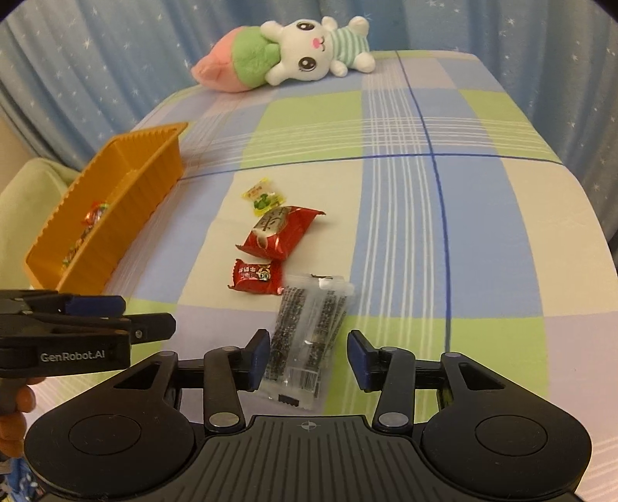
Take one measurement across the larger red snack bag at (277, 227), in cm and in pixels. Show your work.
Real size ≈ 3.5 cm
Opposite edges: (263, 215), (297, 244)
Apparent size = √((297 − 263)² + (244 − 215)²) = 45 px
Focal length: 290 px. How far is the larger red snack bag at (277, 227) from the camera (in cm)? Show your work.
Distance = focal length × real size / apparent size = 290 × 3.5 / 45 = 22.6 cm
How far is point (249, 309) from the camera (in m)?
0.218
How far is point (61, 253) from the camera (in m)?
0.332
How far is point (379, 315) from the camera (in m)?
0.189
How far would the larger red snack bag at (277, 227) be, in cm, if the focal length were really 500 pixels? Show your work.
Distance = focal length × real size / apparent size = 500 × 3.5 / 45 = 38.9 cm
